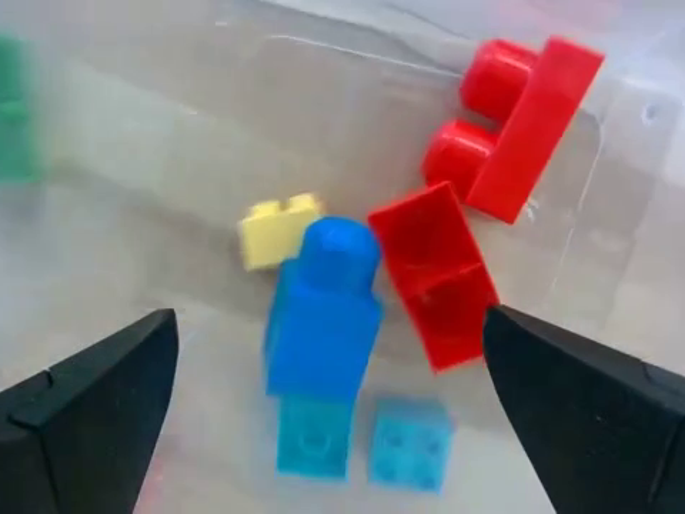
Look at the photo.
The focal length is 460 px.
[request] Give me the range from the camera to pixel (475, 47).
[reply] roughly 19.9 centimeters
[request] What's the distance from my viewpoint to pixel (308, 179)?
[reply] roughly 20.7 centimeters
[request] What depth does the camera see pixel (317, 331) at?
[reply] roughly 15.9 centimeters
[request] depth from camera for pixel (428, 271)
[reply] roughly 17.3 centimeters
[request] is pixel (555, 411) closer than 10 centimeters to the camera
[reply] yes
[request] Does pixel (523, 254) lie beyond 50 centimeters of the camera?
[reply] no
